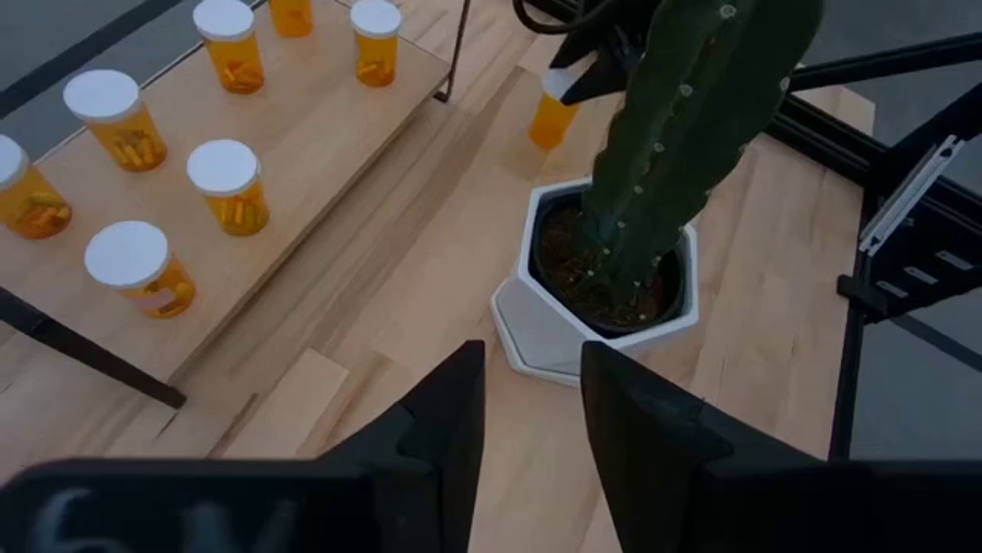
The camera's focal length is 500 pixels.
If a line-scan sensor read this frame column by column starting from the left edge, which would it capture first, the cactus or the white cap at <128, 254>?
the white cap

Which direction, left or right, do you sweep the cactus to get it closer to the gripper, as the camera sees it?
left

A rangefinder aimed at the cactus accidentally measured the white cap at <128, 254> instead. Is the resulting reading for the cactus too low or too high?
too high

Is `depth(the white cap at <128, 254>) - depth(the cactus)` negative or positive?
positive

